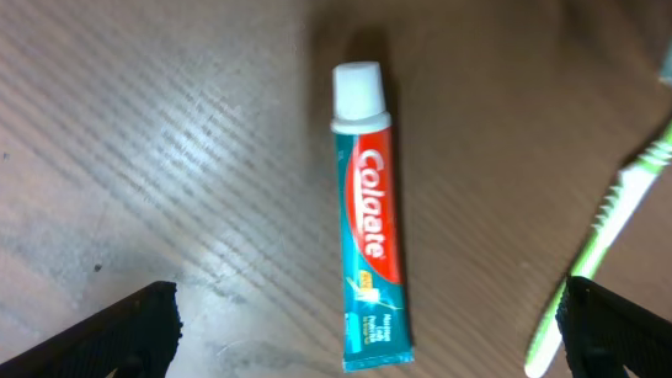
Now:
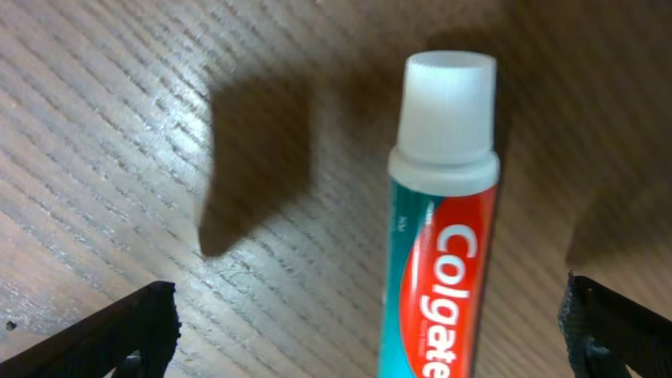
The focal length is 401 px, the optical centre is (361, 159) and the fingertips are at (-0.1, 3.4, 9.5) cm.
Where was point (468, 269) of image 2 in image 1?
[380, 176]
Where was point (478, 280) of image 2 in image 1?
[389, 180]
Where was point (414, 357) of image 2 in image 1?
[360, 241]
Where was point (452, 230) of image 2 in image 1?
[368, 153]
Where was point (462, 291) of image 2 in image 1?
[379, 191]
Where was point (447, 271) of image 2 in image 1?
[369, 179]
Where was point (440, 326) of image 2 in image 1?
[371, 216]
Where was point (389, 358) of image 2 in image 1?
[346, 248]
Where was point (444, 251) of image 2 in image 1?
[366, 166]
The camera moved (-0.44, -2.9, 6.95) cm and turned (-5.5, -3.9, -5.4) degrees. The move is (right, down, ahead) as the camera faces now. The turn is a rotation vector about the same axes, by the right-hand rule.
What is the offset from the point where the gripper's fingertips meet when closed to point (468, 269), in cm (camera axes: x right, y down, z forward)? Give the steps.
In image 1: (380, 176)
Lens distortion: small
Without the rotation = (380, 176) rotated by (5.5, 3.9, 5.4) degrees = (408, 141)
Parallax in y = 141 - 269 = -128 px
Pixels from centre = 141 - 159 = -18 px
Depth = (focal length · move down - pixels from centre · move ahead) / parallax = (401 · (-2.9) - (-18) · 6.95) / (-128) = (-1162.9 - (-125.1)) / (-128) = -1037.8 / (-128) = 8.1 cm
Right of the camera = (x - centre x) · depth / focal length = (468 - 361) · 8.1 / 401 = 2.2 cm
Down from the camera = (y - centre y) · depth / focal length = (269 - 159) · 8.1 / 401 = 2.2 cm
Offset = (right, down, depth) - fingertips = (2.2, 2.2, 8.1) - (-0.1, 3.4, 9.5) = (2.3, -1.2, -1.4) cm
Would the fingertips close on that exact spot? maybe
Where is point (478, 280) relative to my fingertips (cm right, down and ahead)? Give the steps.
In image 1: (389, 180)
Lens distortion: small
Without the rotation = (389, 180) rotated by (5.5, 3.9, 5.4) degrees = (416, 145)
Parallax in y = 145 - 280 = -135 px
Pixels from centre = 145 - 159 = -14 px
Depth = (focal length · move down - pixels from centre · move ahead) / parallax = (401 · (-2.9) - (-14) · 6.95) / (-135) = (-1162.9 - (-97.3)) / (-135) = -1065.6 / (-135) = 7.9 cm
Right of the camera = (x - centre x) · depth / focal length = (478 - 361) · 7.9 / 401 = 2.3 cm
Down from the camera = (y - centre y) · depth / focal length = (280 - 159) · 7.9 / 401 = 2.4 cm
Offset = (right, down, depth) - fingertips = (2.3, 2.4, 7.9) - (-0.1, 3.4, 9.5) = (2.4, -1.0, -1.6) cm
Would the fingertips close on that exact spot? maybe
